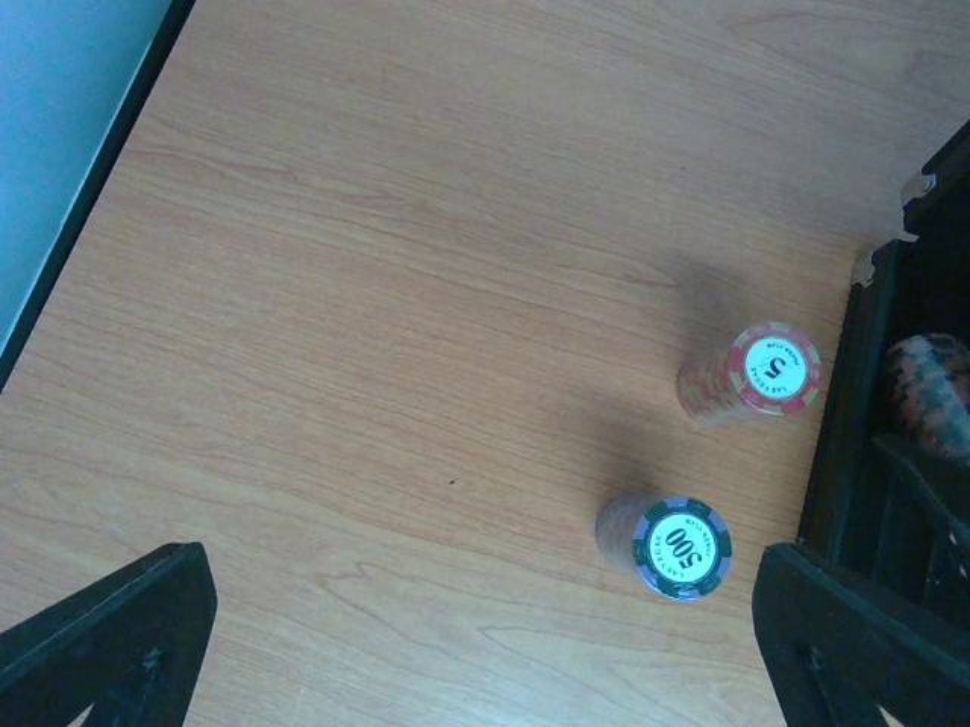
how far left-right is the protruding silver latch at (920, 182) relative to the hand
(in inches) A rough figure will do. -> 8in right
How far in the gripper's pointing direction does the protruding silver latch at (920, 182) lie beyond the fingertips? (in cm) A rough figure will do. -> About 23cm
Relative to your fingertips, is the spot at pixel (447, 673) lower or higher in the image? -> Lower
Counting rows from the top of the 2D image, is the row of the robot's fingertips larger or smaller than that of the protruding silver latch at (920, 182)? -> Larger
